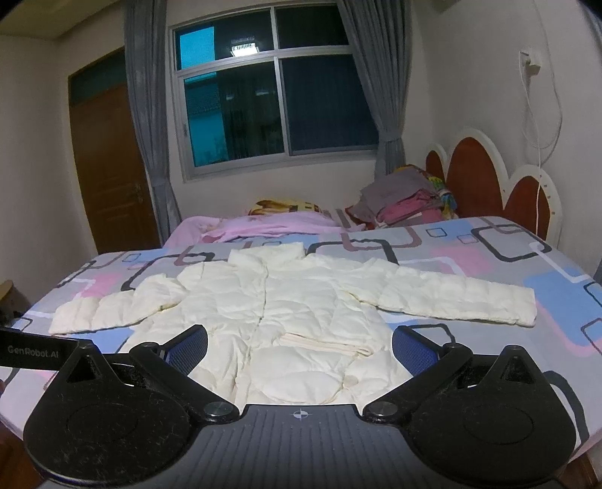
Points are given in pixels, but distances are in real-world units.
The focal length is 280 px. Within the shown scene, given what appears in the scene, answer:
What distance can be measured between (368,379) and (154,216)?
92.62 inches

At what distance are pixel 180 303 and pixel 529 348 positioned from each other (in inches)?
29.40

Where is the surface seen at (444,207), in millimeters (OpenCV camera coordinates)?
(906, -322, 1559)

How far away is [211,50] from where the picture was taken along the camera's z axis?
178.5 cm

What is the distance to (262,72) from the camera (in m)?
1.882

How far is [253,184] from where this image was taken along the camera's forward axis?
219.3 centimetres

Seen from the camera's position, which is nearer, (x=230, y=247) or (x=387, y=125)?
(x=230, y=247)

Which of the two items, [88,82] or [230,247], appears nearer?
[230,247]

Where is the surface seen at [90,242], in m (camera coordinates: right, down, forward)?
(-2.123, -0.179, 2.323)

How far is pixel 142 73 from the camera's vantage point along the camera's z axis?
1.617 meters

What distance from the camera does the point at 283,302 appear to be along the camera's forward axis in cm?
59.3

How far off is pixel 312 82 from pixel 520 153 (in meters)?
1.611

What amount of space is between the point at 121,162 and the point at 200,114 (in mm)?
821

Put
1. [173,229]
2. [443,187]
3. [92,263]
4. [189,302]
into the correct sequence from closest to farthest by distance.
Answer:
[189,302], [92,263], [443,187], [173,229]

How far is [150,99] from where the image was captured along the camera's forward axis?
172.0 centimetres

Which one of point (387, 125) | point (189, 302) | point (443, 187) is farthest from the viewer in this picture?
point (387, 125)

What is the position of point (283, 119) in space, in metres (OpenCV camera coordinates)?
(-0.115, -1.111, 2.038)

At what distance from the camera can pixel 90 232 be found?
7.494 ft

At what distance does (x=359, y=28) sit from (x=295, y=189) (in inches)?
57.54

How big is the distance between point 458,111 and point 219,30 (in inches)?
78.30

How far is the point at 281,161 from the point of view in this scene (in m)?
2.155

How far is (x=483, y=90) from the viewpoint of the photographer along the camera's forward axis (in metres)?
1.185

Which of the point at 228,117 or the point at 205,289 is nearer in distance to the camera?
the point at 205,289
